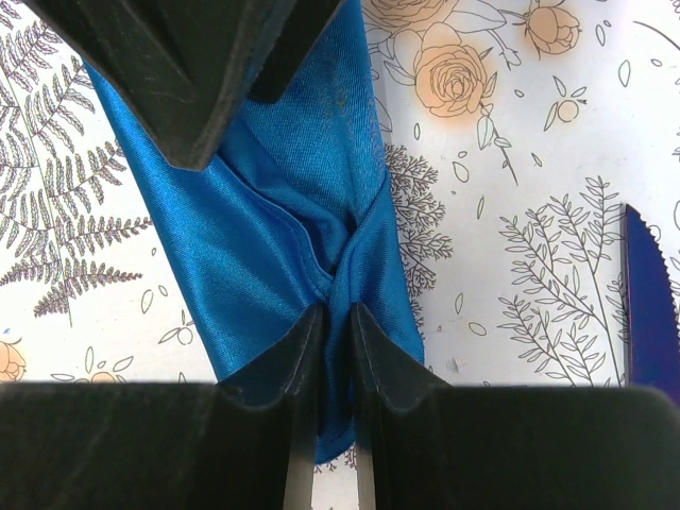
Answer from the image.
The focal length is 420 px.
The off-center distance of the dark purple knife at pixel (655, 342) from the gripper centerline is 11.9 cm right.
